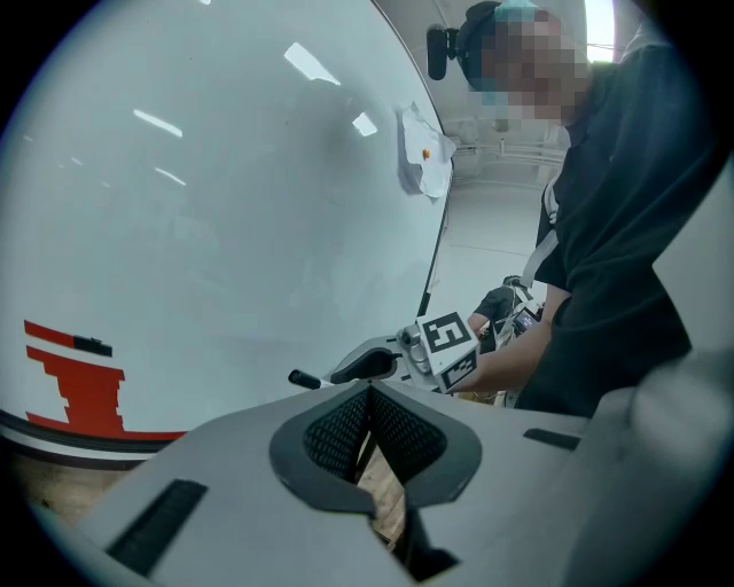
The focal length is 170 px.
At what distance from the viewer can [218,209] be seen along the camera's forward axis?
0.12 meters

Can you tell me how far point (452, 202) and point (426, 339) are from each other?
2535 mm

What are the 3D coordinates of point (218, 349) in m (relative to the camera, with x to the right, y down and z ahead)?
(-0.149, 0.056, 0.137)

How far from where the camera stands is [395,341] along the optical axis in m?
0.26

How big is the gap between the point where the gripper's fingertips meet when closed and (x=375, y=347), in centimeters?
14.4

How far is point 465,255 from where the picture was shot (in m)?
1.88

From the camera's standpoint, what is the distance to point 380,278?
1.110ft

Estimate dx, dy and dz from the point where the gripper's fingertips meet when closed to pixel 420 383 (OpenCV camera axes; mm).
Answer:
(55, 55, 81)

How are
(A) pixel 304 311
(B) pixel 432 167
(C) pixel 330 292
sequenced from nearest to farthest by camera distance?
1. (A) pixel 304 311
2. (C) pixel 330 292
3. (B) pixel 432 167

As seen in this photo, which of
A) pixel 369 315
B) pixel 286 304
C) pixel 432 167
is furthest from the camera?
pixel 432 167

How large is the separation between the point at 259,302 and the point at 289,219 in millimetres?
95

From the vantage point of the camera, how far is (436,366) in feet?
0.57

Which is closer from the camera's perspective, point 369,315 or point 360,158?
point 360,158

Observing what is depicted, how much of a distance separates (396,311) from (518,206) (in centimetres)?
239.8

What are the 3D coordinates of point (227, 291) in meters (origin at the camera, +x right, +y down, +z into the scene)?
(-0.133, -0.002, 0.138)

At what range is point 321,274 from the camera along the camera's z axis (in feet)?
0.74

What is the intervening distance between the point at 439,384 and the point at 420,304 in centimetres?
39.0

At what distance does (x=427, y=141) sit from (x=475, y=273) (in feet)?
5.78

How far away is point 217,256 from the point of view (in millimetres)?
124

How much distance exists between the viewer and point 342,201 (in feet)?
0.73

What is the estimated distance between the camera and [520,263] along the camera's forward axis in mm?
1526

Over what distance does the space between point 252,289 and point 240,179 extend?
0.354 feet

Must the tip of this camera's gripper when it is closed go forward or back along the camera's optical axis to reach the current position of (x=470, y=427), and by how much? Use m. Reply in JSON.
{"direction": "back", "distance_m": 0.058}

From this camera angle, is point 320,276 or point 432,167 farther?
point 432,167

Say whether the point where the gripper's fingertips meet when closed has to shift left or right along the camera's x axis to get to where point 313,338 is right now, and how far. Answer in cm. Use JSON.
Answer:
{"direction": "left", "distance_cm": 8.6}

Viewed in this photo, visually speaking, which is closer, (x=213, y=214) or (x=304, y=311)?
(x=213, y=214)

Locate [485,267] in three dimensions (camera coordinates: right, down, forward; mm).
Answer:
(1328, -292, 1724)
